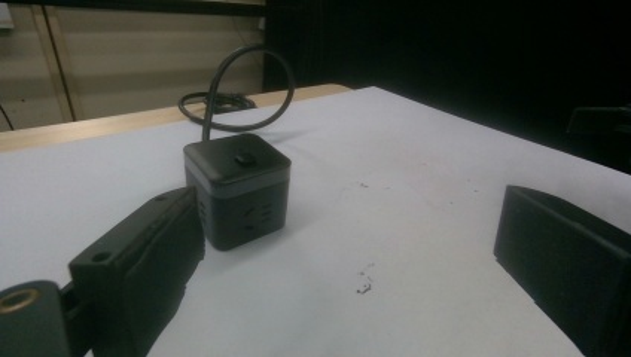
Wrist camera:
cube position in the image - (237, 191)
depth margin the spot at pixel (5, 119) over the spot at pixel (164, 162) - 0.825 m
